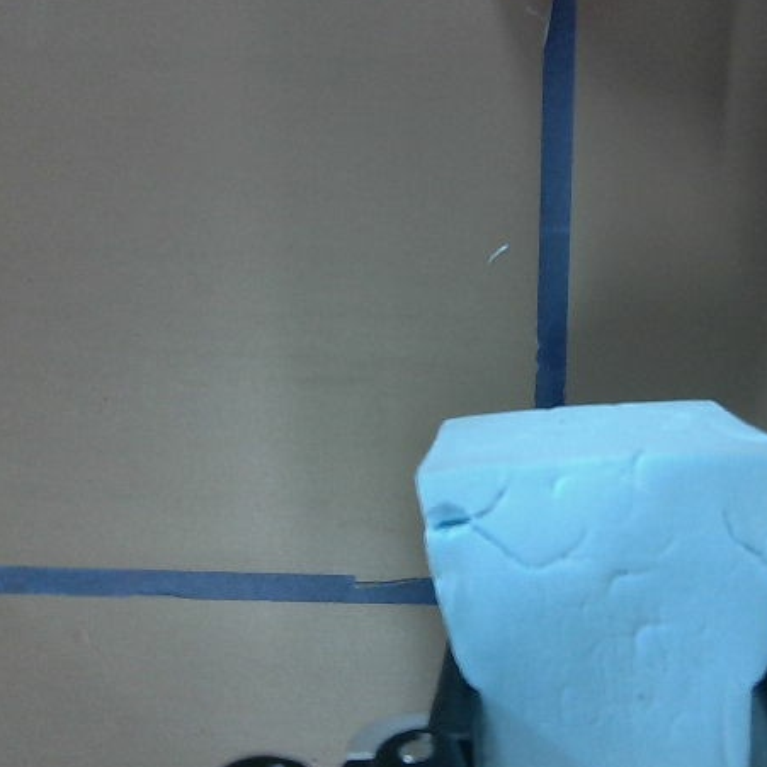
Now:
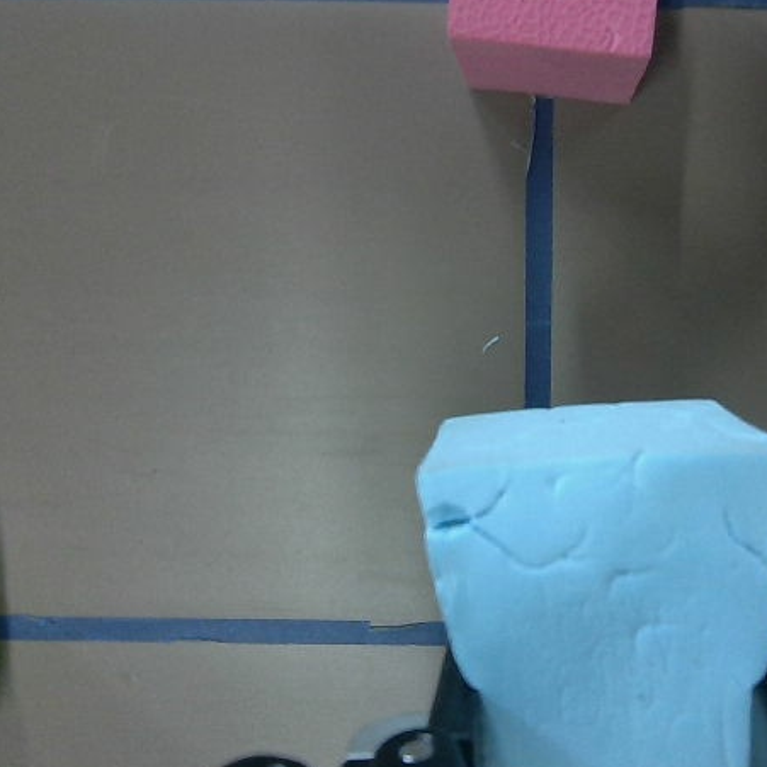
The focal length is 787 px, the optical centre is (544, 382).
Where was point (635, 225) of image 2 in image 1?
[671, 112]
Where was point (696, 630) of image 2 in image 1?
moved
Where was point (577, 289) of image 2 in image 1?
[601, 190]
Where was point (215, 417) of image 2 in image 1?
[175, 337]
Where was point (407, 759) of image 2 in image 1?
on the gripper
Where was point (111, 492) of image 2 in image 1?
[56, 423]
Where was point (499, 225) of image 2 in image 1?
[509, 111]
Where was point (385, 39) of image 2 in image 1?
out of view
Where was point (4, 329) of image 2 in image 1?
out of view
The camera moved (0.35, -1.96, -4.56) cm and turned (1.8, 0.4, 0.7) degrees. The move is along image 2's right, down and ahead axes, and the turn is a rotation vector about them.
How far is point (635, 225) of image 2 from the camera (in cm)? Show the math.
In image 1: (671, 112)
Lens distortion: small
Without the rotation = (671, 112) rotated by (-1.8, -0.4, -0.7) degrees = (661, 138)
Disparity in y = 138 - 225 = -87 px
Pixels from centre = 138 - 382 = -244 px
Depth = (focal length · move down - pixels from centre · move ahead) / disparity = (787 · (-1.96) - (-244) · (-4.56)) / (-87) = (-1542.52 - 1112.64) / (-87) = -2655.16 / (-87) = 30.5 cm
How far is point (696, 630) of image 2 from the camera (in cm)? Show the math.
In image 1: it moved, so can't triangulate
Estimated depth ≈ 13.4 cm
